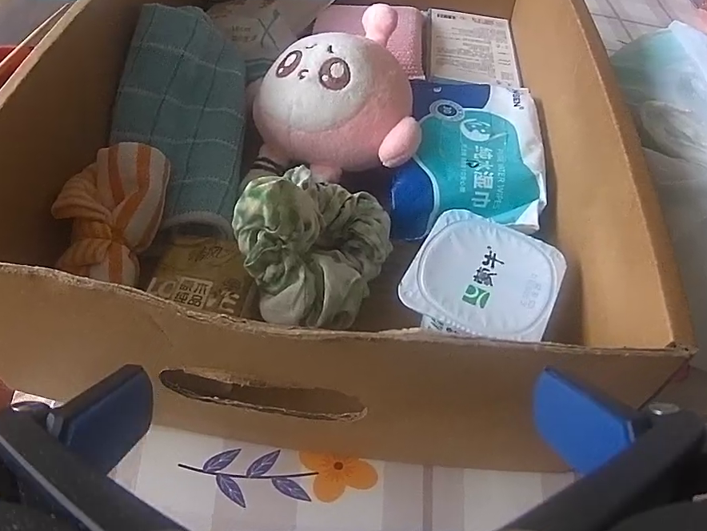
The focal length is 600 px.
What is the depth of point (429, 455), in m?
0.25
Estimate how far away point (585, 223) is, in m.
0.27
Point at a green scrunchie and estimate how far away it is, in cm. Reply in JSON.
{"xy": [311, 247], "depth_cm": 28.8}
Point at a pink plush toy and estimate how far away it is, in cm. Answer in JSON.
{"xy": [335, 105], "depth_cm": 32.2}
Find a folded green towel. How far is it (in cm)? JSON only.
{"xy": [179, 102], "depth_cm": 35.0}
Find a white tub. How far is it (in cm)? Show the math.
Location: (482, 283)
Edges: (415, 258), (556, 307)
Apparent size = sqrt((556 - 415)^2 + (307 - 258)^2) = 149 px
Actual size: about 6.4 cm
Distance = focal length * actual size / apparent size = 600 * 6.4 / 149 = 25.8 cm
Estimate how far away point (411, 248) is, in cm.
33.0
